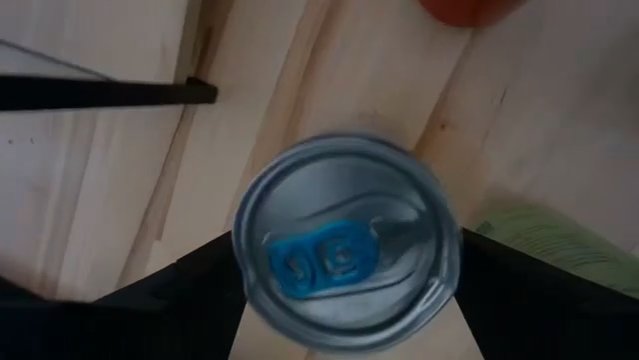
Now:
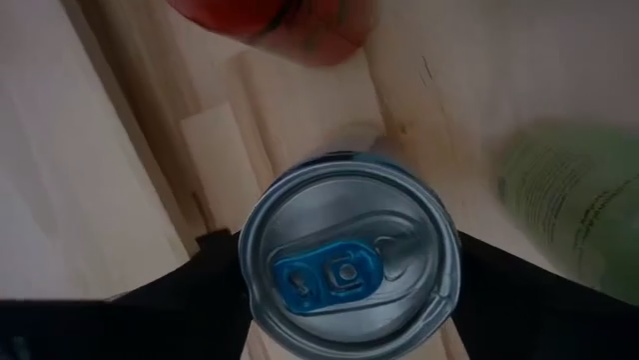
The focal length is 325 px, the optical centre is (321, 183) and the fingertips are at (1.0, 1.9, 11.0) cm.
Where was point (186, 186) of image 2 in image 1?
[208, 17]
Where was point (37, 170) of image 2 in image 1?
out of view
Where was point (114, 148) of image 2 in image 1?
out of view
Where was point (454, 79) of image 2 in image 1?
[515, 120]
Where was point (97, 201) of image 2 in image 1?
out of view
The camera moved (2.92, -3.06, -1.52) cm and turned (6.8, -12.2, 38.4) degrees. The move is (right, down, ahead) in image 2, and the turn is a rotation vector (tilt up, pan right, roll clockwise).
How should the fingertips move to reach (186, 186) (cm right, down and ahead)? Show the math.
In image 1: (208, 17)
Lens distortion: small
With the camera's turn undone = (208, 17) rotated by (-6.8, 12.2, -38.4) degrees = (222, 143)
Parallax in y = 143 - 186 = -43 px
Pixels from centre = 143 - 183 = -40 px
Depth = (focal length * move down - pixels from centre * move ahead) / parallax = (325 * (-3.06) - (-40) * (-1.52)) / (-43) = (-994.5 - 60.8) / (-43) = -1055.3 / (-43) = 24.5 cm
Right of the camera = (x - centre x) * depth / focal length = (186 - 321) * 24.5 / 325 = -10.2 cm
Down from the camera = (y - centre y) * depth / focal length = (186 - 183) * 24.5 / 325 = 0.2 cm
Offset = (right, down, depth) - fingertips = (-10.2, 0.2, 24.5) - (1.0, 1.9, 11.0) = (-11.2, -1.7, 13.5) cm
If I closed now, would that point be between the fingertips? no
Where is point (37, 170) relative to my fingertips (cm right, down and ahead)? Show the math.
In image 1: out of view, so can't triangulate
Depth by eye ≈ 20.3 cm
Right of the camera ≈ -18.0 cm
Down from the camera ≈ -0.8 cm
Offset = (right, down, depth) - fingertips = (-18.0, -0.8, 20.3) - (1.0, 1.9, 11.0) = (-19.0, -2.7, 9.3) cm
If I closed now, would that point be between the fingertips? no
